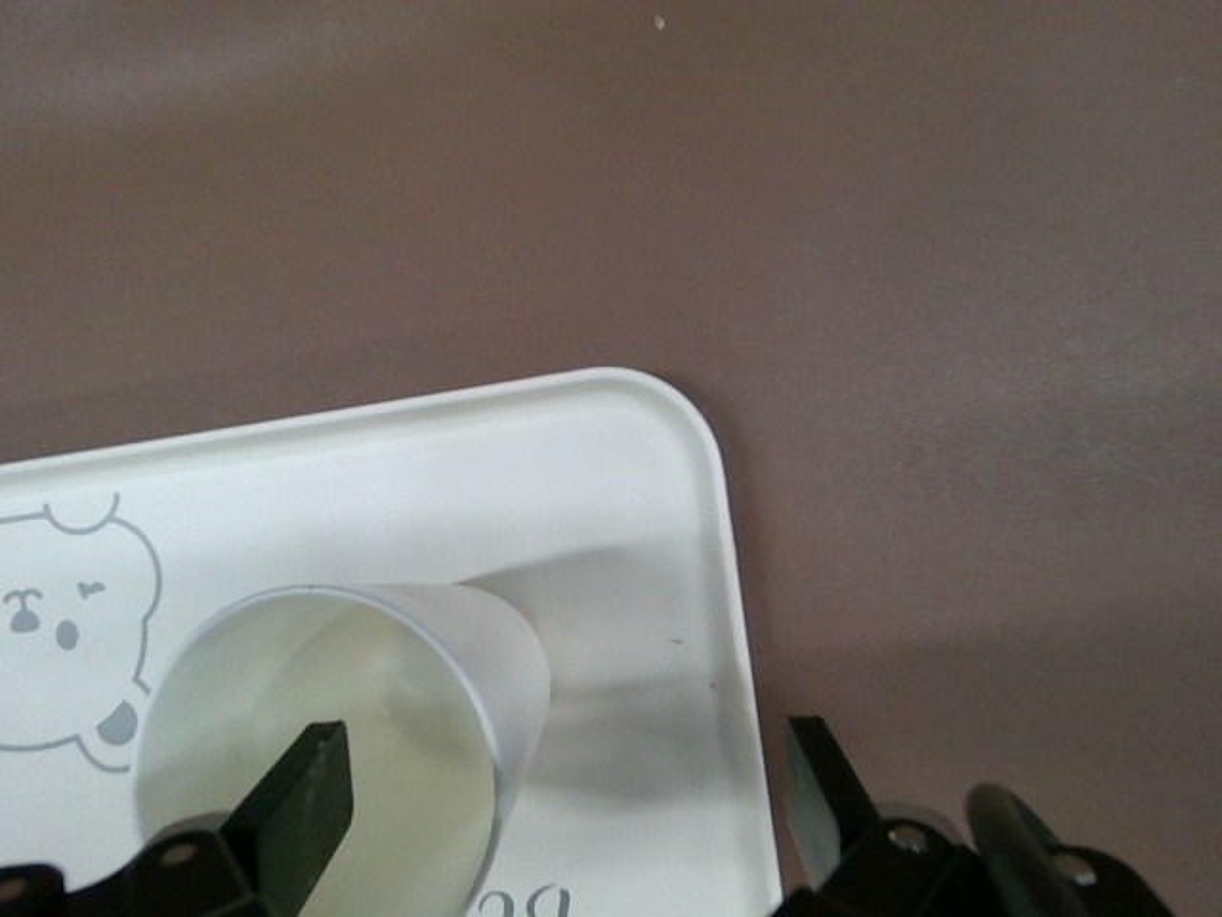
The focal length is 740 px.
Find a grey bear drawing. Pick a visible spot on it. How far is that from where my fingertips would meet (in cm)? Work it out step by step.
Where the fingertips would meet: pixel (567, 730), depth ≈ 16.4 cm
Grey bear drawing: pixel (79, 583), depth ≈ 24.2 cm
Forward = object depth - fingertip depth = 24.2 - 16.4 = 7.8 cm
Right of the fingertips ≈ -16.7 cm
Down from the fingertips ≈ -1.9 cm
Total distance = √(forward² + right² + down²) = √(7.8² + (-16.7)² + (-1.9)²) = 18.5 cm
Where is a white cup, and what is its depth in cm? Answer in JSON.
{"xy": [443, 740], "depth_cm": 22.1}
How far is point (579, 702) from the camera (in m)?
0.216
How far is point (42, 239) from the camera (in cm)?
25.2
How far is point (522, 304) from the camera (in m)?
0.225
